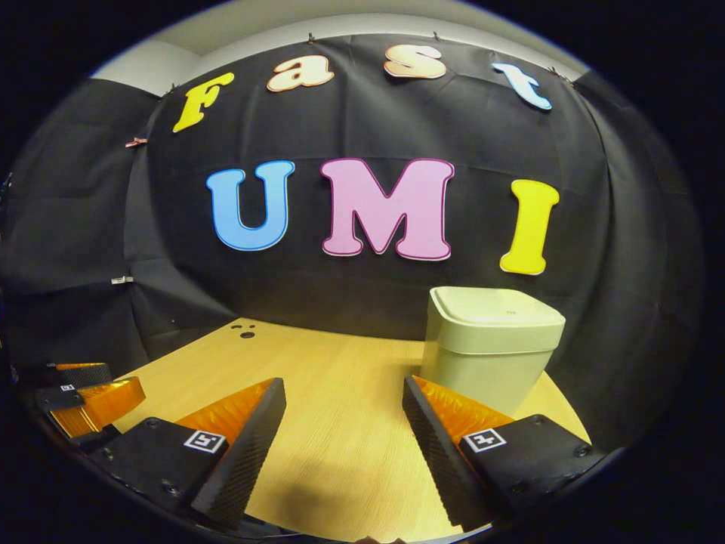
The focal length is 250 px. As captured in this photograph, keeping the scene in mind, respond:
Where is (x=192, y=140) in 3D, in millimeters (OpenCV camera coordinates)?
(-590, -547, 584)

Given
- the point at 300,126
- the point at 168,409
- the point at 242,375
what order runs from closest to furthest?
the point at 168,409
the point at 242,375
the point at 300,126

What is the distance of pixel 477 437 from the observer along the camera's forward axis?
0.064m

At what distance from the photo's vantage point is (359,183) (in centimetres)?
61.1

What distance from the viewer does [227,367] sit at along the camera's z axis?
54.1 centimetres

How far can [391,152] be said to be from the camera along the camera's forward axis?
0.570m

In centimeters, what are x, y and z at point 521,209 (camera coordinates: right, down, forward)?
(43.7, -19.5, 53.9)

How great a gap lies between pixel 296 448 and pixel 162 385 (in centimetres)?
39.1

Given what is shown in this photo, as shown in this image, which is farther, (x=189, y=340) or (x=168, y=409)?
(x=189, y=340)

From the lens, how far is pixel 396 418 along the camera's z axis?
412mm

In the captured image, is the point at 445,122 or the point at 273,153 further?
the point at 273,153

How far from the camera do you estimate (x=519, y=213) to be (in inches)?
21.49

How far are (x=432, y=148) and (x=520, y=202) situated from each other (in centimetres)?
28.9

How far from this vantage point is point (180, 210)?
2.257 feet

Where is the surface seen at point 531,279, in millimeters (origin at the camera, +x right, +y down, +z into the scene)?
(510, 21, 602)

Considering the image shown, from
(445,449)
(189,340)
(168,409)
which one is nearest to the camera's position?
(445,449)

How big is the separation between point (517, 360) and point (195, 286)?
1.068 meters

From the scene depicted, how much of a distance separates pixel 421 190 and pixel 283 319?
2.222ft

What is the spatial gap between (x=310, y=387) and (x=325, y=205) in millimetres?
543

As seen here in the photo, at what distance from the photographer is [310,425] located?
381 mm

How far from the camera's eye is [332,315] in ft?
2.611

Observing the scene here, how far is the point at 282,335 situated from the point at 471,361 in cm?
68.4

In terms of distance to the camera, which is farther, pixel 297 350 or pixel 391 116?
pixel 297 350
